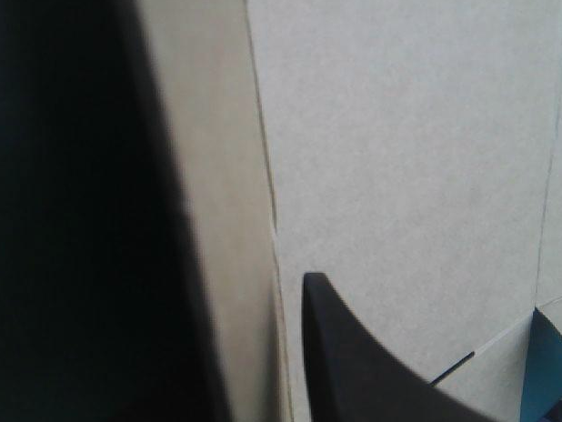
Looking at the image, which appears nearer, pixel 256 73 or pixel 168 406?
pixel 168 406

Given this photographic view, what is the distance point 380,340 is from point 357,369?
0.137m

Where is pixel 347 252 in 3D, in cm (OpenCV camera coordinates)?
(2.6, 1.6, 17.7)

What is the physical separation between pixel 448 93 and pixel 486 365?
0.169m

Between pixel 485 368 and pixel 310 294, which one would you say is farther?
pixel 485 368

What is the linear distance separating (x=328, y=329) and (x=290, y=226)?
70 mm

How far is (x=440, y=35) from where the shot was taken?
17.5cm

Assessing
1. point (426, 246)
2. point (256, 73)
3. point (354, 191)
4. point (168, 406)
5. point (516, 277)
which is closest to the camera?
point (168, 406)

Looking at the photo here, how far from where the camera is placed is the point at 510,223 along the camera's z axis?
0.244 m

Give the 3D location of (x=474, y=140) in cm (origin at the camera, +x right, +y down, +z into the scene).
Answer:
(8.8, -3.2, 20.6)

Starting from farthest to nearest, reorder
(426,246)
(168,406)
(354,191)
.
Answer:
1. (426,246)
2. (354,191)
3. (168,406)

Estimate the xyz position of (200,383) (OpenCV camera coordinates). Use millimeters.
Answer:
(-13, 27, 72)

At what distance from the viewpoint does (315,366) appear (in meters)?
0.097

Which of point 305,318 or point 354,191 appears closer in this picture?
point 305,318

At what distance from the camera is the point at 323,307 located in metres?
0.097

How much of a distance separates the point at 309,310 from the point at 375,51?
0.102 metres

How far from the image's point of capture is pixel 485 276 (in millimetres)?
243

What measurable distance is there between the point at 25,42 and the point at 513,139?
212 millimetres

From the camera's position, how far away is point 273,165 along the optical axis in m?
0.146

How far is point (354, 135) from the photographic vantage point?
0.535ft

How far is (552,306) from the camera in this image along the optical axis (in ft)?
0.976

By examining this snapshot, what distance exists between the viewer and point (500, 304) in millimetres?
260

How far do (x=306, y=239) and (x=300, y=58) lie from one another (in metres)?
0.063
